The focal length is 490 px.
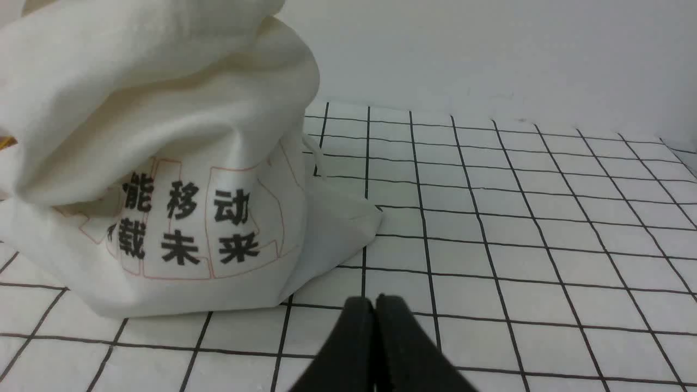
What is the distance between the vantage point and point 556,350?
1.033 feet

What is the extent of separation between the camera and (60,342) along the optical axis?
274 mm

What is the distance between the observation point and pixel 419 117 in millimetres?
563

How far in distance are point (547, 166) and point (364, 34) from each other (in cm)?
23.8

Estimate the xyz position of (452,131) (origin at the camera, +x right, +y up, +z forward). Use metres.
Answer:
(0.115, 0.076, 0.543)

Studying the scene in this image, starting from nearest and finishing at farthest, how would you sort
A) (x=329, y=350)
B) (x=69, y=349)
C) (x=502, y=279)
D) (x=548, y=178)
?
(x=329, y=350) < (x=69, y=349) < (x=502, y=279) < (x=548, y=178)

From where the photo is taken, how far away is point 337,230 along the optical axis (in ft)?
1.14

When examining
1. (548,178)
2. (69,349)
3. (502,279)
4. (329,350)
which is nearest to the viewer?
(329,350)

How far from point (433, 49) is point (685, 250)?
30.8 cm

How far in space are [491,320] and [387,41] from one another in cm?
33.0

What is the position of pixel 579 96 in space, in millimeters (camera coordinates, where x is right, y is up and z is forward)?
(265, 120, 570)

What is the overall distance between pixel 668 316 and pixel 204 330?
1.046 feet

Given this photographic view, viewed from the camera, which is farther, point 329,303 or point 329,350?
point 329,303

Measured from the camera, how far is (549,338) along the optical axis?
32.3 centimetres

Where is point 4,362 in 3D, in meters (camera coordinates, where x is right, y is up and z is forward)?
(-0.182, -0.085, 0.260)

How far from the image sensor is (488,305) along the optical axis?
13.35 inches

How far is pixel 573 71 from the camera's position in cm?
55.1

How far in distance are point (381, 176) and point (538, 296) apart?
0.17 meters

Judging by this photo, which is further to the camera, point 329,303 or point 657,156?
point 657,156

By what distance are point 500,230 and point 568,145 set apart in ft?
0.70

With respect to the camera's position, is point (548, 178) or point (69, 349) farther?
point (548, 178)

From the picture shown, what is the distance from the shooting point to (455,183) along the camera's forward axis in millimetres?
454

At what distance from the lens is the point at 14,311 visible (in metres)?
0.29
